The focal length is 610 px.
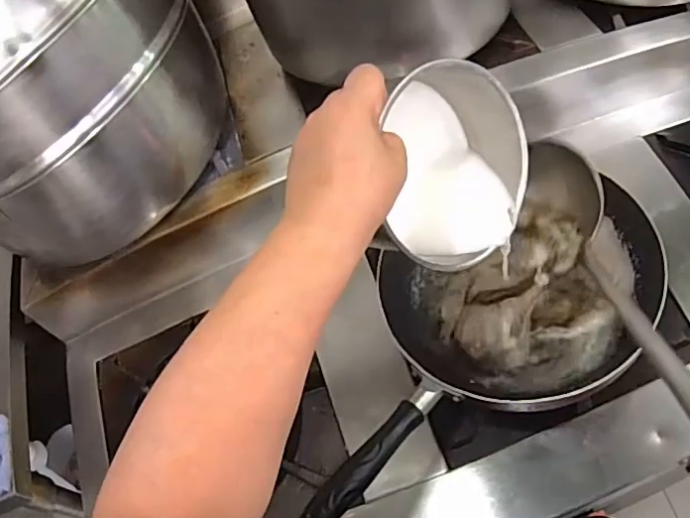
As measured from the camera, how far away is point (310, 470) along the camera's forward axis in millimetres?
623

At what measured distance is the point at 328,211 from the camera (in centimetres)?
35.1

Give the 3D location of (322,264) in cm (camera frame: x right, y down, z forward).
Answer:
(-1.3, 0.3, 34.6)

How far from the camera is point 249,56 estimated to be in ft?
2.844

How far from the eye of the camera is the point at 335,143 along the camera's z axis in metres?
0.362

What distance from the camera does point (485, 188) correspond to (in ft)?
1.657

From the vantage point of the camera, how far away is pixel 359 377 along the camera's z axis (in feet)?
2.199

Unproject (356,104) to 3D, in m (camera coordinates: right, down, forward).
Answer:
(0.005, -0.095, 0.369)

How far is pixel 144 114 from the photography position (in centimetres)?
64.1

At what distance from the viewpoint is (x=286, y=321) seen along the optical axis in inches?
13.18

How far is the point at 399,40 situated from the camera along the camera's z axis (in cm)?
72.0

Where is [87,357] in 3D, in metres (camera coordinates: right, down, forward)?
(-0.363, 0.128, 0.796)

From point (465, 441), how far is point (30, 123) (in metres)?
0.560
